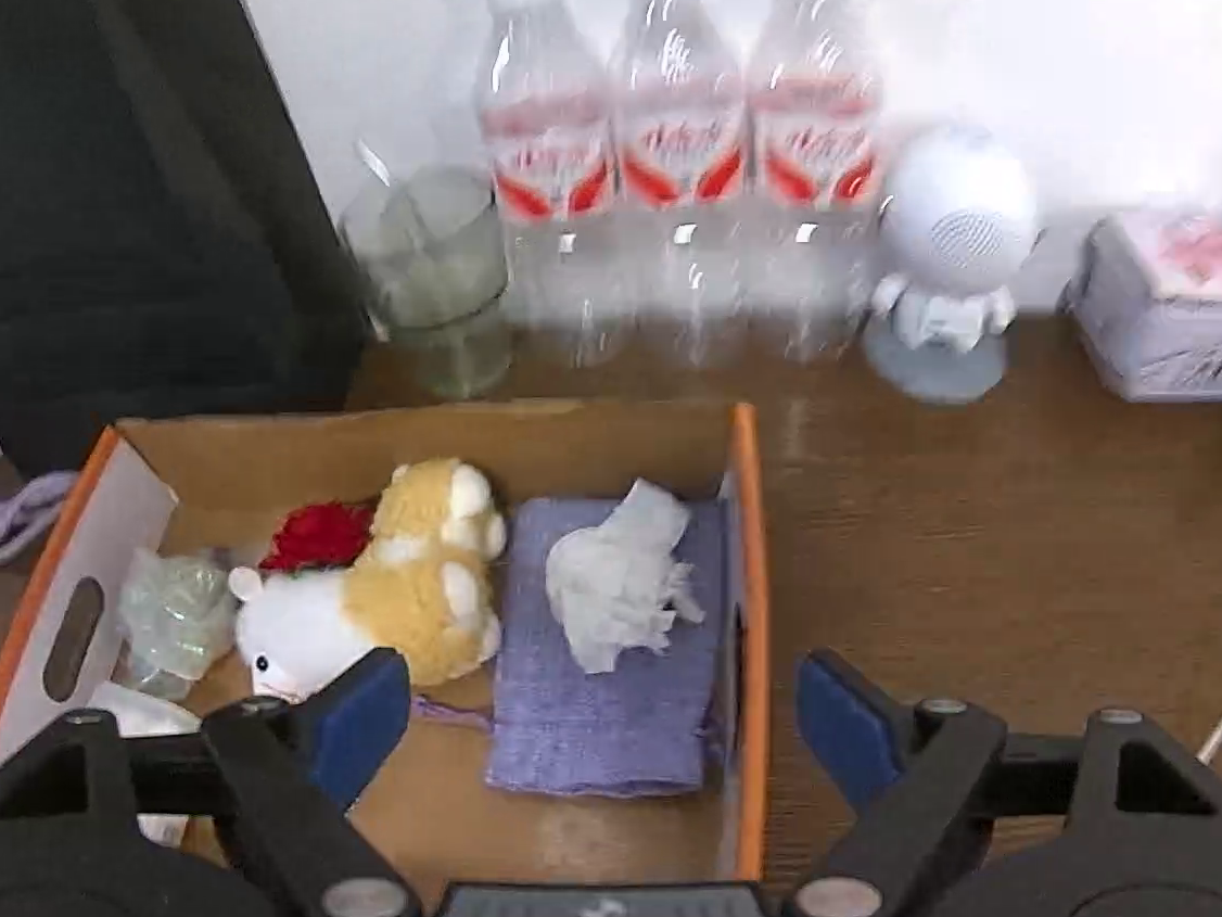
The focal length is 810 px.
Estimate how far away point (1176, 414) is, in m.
0.377
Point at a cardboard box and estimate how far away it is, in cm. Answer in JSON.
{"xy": [746, 559], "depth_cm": 28.1}
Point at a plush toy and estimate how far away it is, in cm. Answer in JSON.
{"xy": [396, 580], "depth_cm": 30.7}
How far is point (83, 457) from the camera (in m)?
0.431
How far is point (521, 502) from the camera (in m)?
0.380
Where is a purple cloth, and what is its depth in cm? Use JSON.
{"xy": [599, 735], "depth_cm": 30.1}
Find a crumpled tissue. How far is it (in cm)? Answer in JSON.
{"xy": [620, 576], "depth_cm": 32.0}
